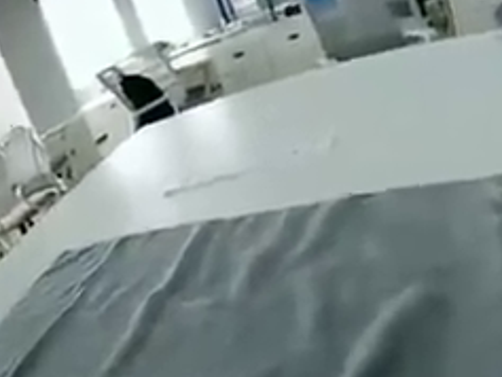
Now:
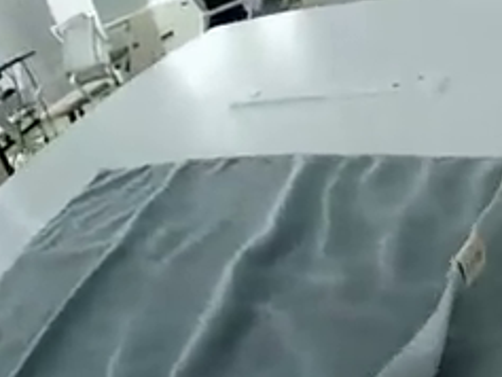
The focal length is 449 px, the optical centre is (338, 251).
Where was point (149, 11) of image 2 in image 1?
[81, 117]
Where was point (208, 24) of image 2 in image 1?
[138, 123]
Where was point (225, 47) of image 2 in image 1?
[156, 141]
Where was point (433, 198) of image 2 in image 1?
[324, 230]
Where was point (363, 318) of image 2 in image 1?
[275, 322]
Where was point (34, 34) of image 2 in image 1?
out of view
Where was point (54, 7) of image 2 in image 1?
out of view
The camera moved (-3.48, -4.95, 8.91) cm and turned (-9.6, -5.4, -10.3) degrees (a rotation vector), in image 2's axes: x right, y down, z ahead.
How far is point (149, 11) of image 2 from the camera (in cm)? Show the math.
In image 1: (81, 117)
Lens distortion: too large to triangulate
Depth by eye ≈ 352.9 cm
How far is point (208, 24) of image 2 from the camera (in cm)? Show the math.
In image 1: (138, 123)
Lens distortion: too large to triangulate
Depth by eye ≈ 224.4 cm
